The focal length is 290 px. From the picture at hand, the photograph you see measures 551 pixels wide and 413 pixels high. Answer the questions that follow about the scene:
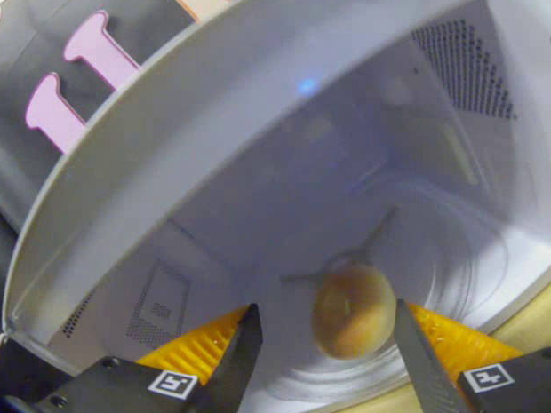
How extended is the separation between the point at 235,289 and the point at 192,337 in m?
0.238

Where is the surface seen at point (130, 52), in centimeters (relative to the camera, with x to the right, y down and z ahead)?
(-27.5, -29.5, 38.3)

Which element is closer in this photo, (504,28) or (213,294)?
(504,28)

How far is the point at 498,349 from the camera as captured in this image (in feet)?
0.228

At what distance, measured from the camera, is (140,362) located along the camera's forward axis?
0.275 ft

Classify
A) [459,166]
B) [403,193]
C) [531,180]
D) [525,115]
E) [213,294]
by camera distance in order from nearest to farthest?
[525,115] < [531,180] < [459,166] < [403,193] < [213,294]

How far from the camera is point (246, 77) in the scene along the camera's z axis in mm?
59

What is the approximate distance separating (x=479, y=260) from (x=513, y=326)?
0.071m

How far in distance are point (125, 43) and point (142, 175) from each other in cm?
50.0

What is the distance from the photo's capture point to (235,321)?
0.425 feet

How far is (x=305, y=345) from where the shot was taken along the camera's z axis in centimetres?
21.9

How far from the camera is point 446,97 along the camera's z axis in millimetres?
135

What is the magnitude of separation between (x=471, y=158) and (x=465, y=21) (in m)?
0.115

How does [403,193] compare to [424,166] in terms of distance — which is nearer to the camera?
[424,166]

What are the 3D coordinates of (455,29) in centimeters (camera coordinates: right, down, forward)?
(7.7, -9.0, 8.3)

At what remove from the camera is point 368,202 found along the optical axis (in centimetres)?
30.7

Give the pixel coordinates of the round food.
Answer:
[353,311]

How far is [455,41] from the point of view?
0.091m
